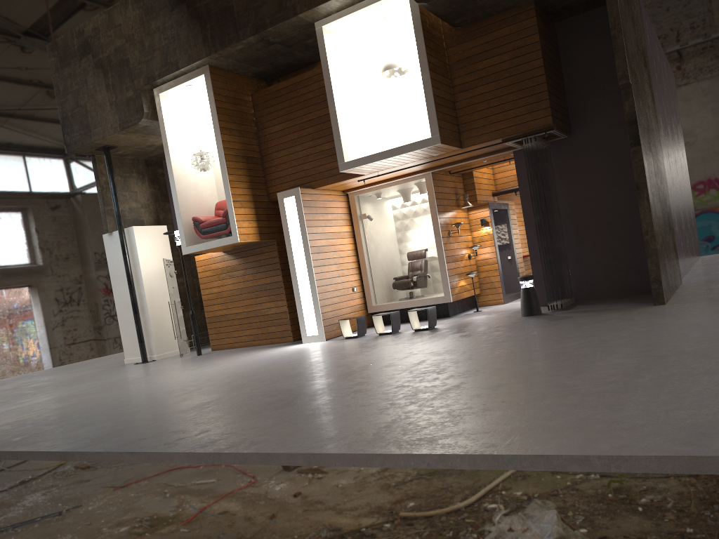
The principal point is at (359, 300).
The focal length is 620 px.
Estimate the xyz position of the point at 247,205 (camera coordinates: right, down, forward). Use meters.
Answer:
(-2.28, -1.94, 12.67)

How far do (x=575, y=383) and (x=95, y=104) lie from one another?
492 inches

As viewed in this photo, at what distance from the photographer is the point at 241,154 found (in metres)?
12.7

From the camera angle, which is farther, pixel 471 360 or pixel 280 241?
pixel 280 241

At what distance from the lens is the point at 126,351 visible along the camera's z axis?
15233 millimetres

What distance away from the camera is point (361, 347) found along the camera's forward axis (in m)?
10.1

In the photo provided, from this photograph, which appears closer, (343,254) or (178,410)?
(178,410)

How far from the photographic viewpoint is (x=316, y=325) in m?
12.4

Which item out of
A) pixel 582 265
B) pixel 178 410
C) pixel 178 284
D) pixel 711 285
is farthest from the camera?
pixel 178 284

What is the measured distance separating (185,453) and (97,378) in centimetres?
862

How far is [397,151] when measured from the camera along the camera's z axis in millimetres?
10564

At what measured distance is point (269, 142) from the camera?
13085 mm

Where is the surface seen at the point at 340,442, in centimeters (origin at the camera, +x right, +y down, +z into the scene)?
(-14, 100, 437)

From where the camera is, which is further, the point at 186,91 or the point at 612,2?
the point at 186,91

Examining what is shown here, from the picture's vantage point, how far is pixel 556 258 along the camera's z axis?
35.0ft

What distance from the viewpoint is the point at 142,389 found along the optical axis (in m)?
9.40

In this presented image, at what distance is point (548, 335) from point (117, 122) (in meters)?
10.2

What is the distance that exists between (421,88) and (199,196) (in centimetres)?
528

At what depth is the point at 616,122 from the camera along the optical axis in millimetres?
10904

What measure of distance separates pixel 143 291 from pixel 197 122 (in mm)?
4125

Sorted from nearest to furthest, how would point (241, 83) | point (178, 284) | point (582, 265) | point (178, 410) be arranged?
1. point (178, 410)
2. point (582, 265)
3. point (241, 83)
4. point (178, 284)

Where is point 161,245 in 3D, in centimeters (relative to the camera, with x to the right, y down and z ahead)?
(-486, -134, 1523)

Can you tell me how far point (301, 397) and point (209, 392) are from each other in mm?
1977
